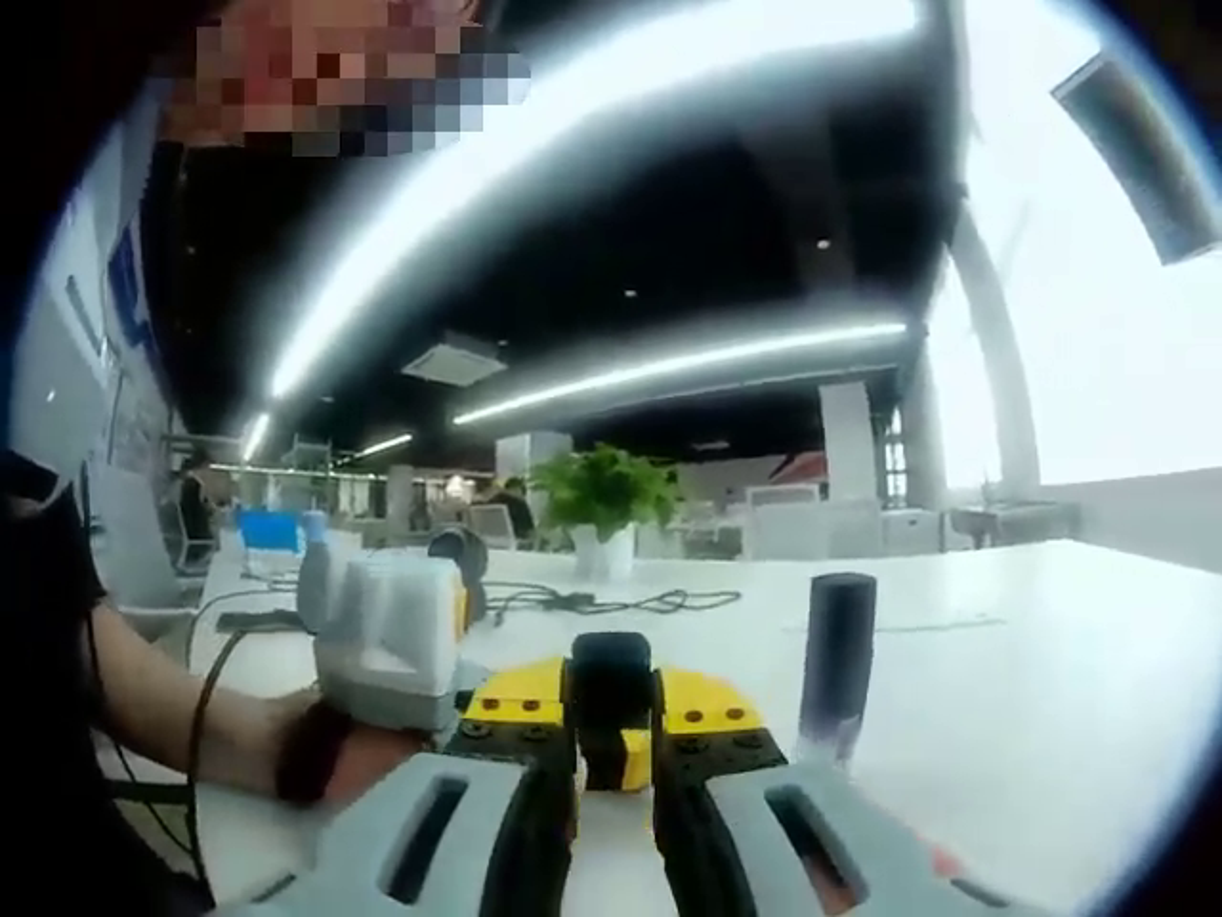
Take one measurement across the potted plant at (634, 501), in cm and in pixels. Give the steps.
Real size ≈ 28.1 cm
Edge pixels: (557, 527), (677, 487)
Size in the image = sqrt((677 - 557)^2 + (527 - 487)^2) = 126 px
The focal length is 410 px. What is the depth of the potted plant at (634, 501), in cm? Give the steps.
Distance from the camera = focal length * real size / size in the image = 410 * 28.1 / 126 = 91.4 cm
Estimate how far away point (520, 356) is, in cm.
385.6
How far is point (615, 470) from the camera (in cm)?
86.2
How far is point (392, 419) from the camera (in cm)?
485.4
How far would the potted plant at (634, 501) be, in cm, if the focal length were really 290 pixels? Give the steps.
Distance from the camera = focal length * real size / size in the image = 290 * 28.1 / 126 = 64.7 cm
